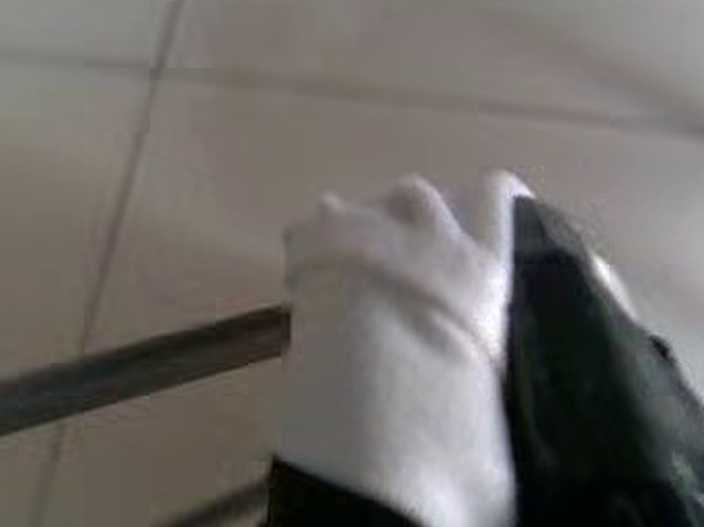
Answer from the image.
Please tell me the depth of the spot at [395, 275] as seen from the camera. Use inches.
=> about 2.9 in
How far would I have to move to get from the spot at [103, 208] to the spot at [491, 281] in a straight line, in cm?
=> about 79.0 cm
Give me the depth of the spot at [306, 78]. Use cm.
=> about 83.0 cm
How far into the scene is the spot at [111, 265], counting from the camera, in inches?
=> about 31.6 in
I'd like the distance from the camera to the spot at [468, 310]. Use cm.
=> about 7.2 cm
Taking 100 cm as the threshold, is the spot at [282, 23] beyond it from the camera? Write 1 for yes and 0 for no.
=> 0
